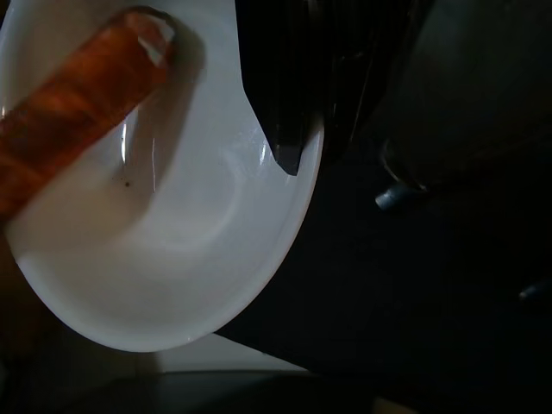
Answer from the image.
Input: From where this photo was taken, how far away is the white bowl seen at [172, 258]? Reply in plain English.
Output: The depth is 13.7 centimeters.
Input: So how far away from us is the point at [149, 28] in this picture? Reply in plain English.
Output: Around 13.0 centimeters.
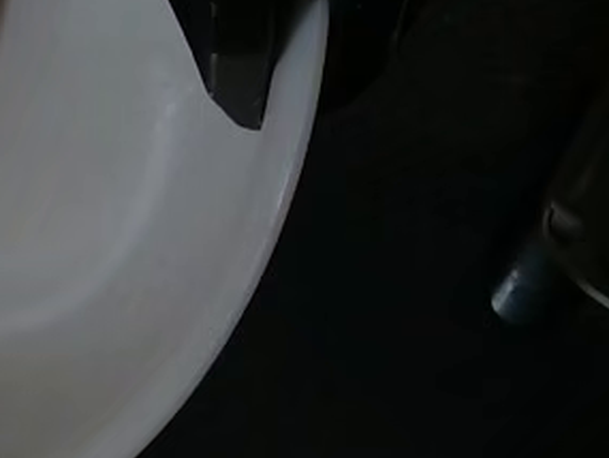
Input: From where this photo was taken, how far away is the point at [33, 358]? Reply in plain English.
Output: The depth is 13.2 centimeters.
Input: So how far away from us is the point at [302, 317] in this picture? Reply in plain English.
Output: Around 60.7 centimeters.
